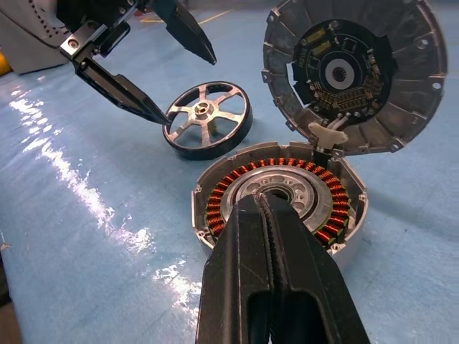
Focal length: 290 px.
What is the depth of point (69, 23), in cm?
20.0
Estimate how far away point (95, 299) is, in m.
0.169
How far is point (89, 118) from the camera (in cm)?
37.7
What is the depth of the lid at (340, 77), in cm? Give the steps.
Actual span: about 9.4 cm
Endpoints: (262, 77), (445, 77)
Span in pixels = 445 - 262 = 183 px
Distance from the camera = focal length * actual span / span in pixels = 290 * 9.4 / 183 = 14.9 cm
